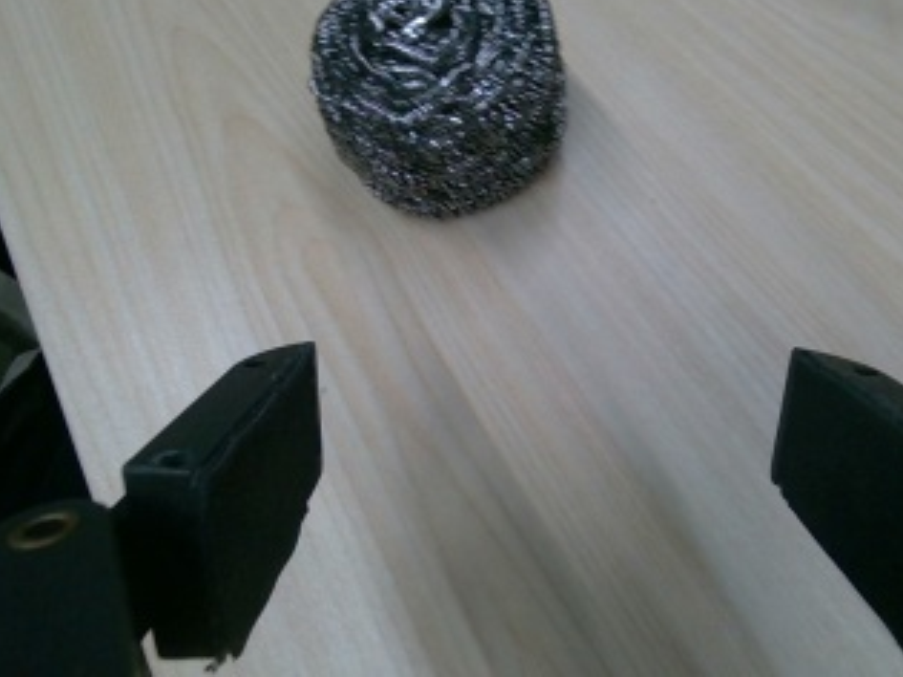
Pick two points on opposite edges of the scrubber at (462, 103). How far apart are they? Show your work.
Actual span ≈ 5.4 cm
Edges: (319, 103), (563, 103)
Span in pixels = 563 - 319 = 244 px
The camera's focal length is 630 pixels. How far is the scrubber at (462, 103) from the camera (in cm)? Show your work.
Distance = focal length · actual span / span in pixels = 630 · 5.4 / 244 = 13.9 cm
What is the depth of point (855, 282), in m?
0.14
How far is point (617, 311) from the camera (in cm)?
14.7
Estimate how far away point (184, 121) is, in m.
0.18
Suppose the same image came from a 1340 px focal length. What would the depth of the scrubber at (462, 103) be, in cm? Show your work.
Distance = focal length · actual span / span in pixels = 1340 · 5.4 / 244 = 29.7 cm
